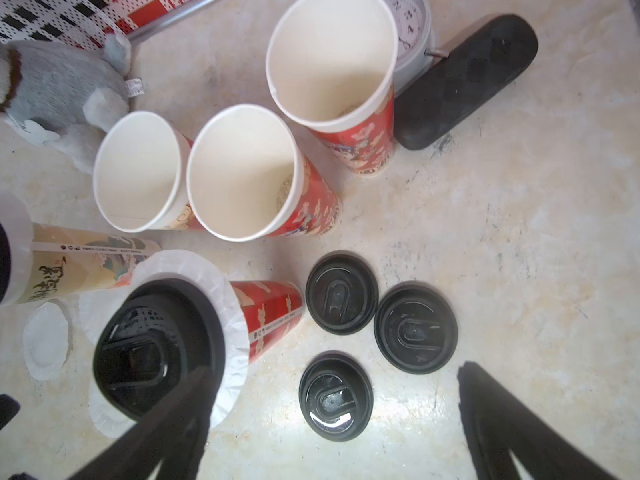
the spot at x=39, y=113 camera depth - 38.0 cm.
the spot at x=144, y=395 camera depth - 17.8 cm.
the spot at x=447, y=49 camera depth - 30.8 cm.
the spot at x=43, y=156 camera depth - 52.7 cm.
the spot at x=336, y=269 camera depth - 31.7 cm.
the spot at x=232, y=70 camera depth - 40.6 cm.
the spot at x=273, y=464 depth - 34.5 cm.
